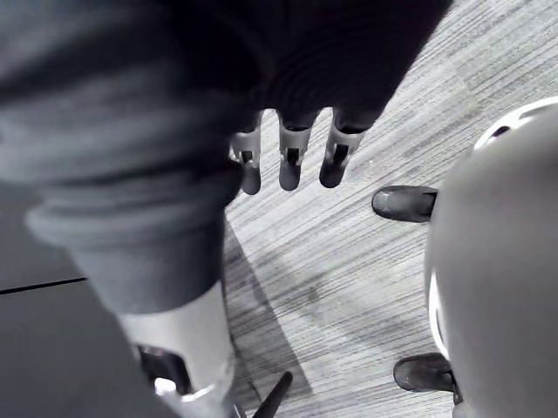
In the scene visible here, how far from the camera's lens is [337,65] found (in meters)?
0.066

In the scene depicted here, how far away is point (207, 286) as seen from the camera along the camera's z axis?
0.229 ft

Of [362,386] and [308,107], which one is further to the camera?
[362,386]

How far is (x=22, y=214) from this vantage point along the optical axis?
12.69 inches

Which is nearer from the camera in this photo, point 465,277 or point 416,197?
point 465,277

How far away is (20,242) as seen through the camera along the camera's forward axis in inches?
12.08

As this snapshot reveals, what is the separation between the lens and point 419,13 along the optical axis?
56 millimetres

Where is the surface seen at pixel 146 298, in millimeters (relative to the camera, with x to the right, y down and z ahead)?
(-30, 19, 63)

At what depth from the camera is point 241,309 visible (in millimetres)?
720

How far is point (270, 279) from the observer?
677mm

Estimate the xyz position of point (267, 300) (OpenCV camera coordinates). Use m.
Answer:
(-0.014, 0.209, 0.682)

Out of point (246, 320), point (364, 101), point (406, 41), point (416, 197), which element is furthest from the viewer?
point (246, 320)

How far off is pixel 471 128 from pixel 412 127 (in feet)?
0.325

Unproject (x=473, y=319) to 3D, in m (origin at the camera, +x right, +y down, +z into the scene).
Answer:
(0.120, 0.059, 0.154)

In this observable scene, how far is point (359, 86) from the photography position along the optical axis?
75 mm

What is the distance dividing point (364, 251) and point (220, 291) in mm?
546

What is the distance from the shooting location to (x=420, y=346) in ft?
1.739

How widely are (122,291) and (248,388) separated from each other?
2.593 ft

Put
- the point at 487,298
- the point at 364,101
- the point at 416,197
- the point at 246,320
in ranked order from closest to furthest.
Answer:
the point at 364,101 → the point at 487,298 → the point at 416,197 → the point at 246,320

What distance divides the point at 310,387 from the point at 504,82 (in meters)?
0.751

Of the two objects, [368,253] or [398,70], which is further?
[368,253]

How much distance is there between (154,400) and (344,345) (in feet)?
1.357
